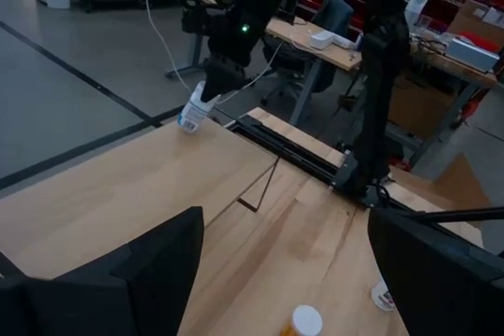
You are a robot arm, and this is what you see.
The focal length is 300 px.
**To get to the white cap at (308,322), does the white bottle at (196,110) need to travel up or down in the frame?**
down

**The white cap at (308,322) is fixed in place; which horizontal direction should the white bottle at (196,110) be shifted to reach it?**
right

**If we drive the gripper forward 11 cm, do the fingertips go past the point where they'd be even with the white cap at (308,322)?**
No

